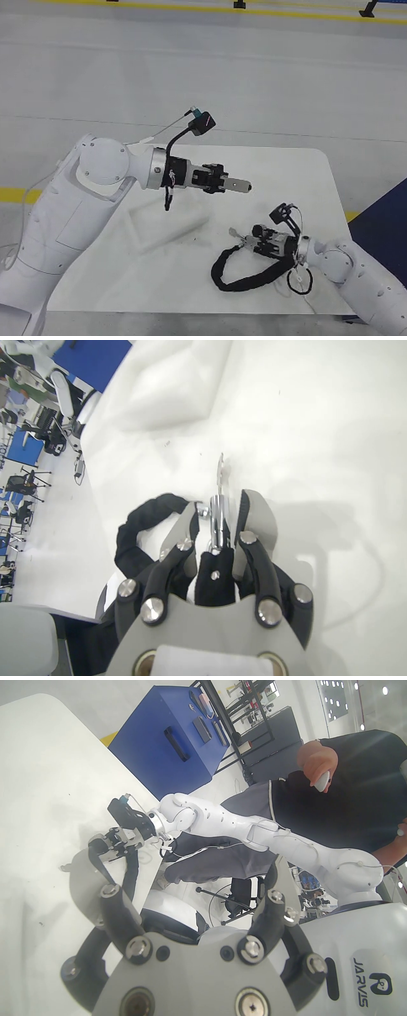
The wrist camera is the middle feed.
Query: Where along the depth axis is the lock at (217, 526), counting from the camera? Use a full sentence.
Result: The z-distance from the camera to the lock at (217, 526) is 11.2 centimetres.
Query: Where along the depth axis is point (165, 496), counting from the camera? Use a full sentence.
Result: The z-distance from the camera to point (165, 496) is 20.6 centimetres.
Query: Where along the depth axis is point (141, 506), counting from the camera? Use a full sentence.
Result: The z-distance from the camera to point (141, 506) is 22.8 centimetres.
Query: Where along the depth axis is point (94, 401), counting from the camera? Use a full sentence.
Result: The z-distance from the camera to point (94, 401) is 205.3 centimetres.
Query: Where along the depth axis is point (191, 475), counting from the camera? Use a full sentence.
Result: The z-distance from the camera to point (191, 475) is 20.2 centimetres.
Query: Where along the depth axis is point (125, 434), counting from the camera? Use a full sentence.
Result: The z-distance from the camera to point (125, 434) is 33.7 centimetres.
